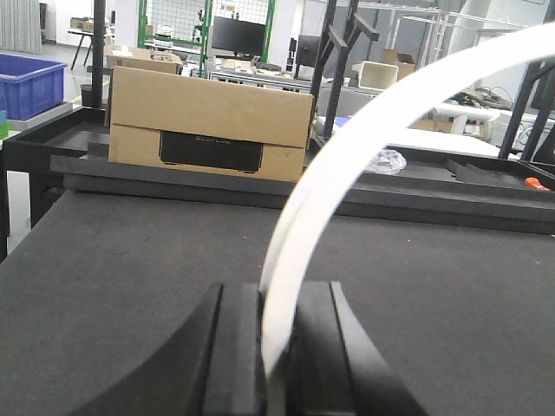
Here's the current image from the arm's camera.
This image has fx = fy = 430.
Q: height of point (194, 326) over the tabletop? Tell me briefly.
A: It's 14.0 inches up.
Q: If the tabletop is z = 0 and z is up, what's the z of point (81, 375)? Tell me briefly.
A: It's 0.0 inches up.
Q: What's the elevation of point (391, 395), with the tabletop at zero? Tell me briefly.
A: It's 14.3 inches up.
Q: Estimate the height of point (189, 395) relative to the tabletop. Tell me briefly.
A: Its height is 14.2 inches.
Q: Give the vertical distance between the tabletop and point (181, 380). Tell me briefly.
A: Its height is 14.1 inches.
